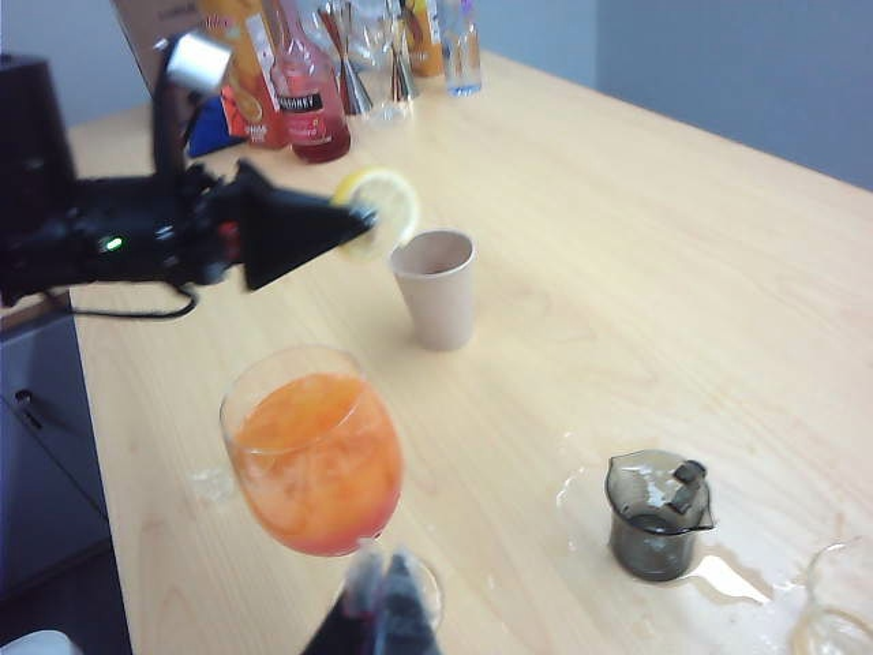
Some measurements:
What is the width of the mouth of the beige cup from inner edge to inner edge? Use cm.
6.7
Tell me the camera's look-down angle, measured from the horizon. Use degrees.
40
